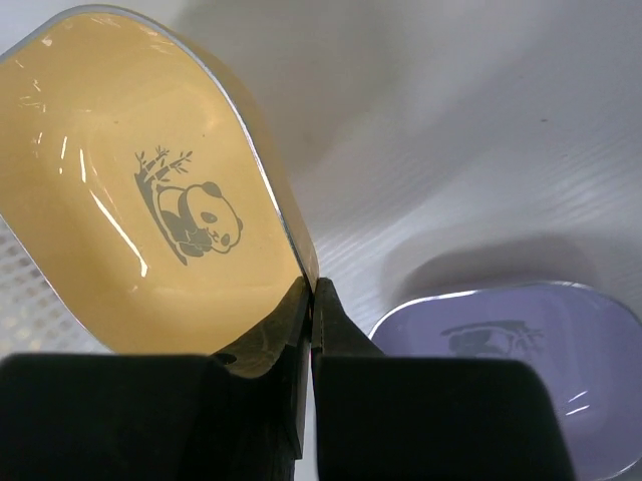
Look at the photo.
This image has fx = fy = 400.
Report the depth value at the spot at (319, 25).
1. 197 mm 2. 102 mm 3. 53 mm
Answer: 1. 197 mm
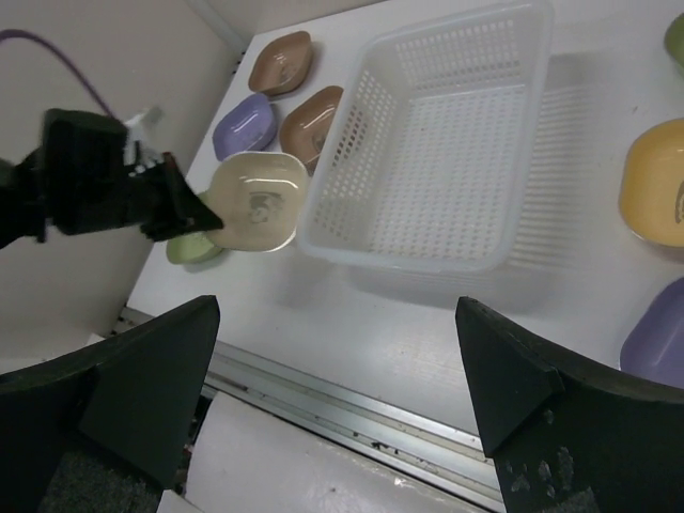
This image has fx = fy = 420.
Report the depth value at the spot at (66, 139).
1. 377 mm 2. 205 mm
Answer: 1. 377 mm
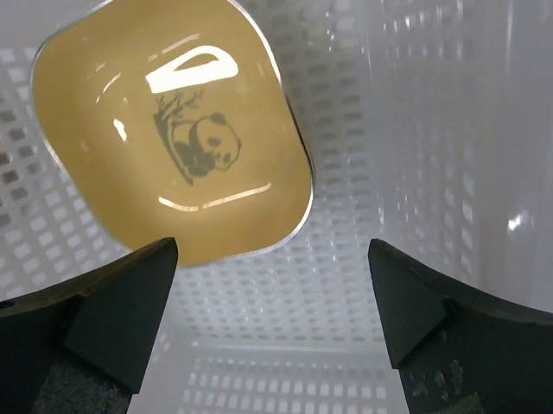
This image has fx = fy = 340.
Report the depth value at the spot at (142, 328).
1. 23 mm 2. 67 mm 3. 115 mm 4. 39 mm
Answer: 3. 115 mm
